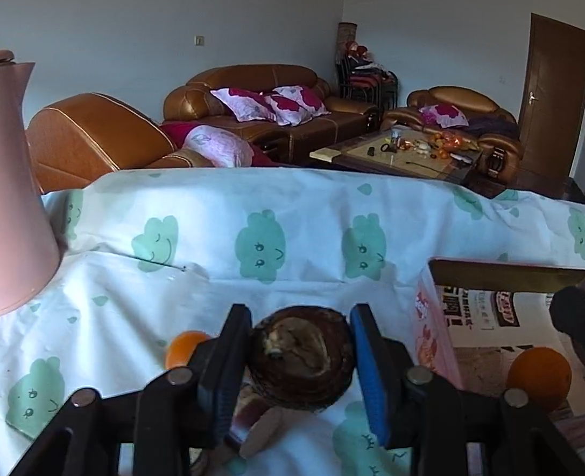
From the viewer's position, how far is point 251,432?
131mm

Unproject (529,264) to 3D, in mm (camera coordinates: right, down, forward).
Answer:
(197, 24, 222)

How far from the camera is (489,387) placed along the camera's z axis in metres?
0.18

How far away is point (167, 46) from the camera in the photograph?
2.15 metres

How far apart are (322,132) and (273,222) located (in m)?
2.44

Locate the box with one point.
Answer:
[496,338]

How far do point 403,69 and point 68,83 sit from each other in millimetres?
3885

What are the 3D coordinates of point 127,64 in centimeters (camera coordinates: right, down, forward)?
(-121.0, -124.3, 193.6)

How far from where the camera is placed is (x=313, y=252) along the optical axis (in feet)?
0.93

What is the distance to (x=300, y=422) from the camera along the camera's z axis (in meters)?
0.16

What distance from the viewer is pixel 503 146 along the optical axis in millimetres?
2700

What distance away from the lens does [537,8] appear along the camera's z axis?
2.47 meters

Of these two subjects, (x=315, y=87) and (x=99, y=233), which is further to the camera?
(x=315, y=87)

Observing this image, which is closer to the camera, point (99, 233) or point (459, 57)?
point (99, 233)

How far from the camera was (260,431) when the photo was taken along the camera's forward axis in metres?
0.14

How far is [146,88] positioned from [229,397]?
8.622 feet

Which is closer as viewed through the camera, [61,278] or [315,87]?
[61,278]

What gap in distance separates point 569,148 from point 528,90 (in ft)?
3.08
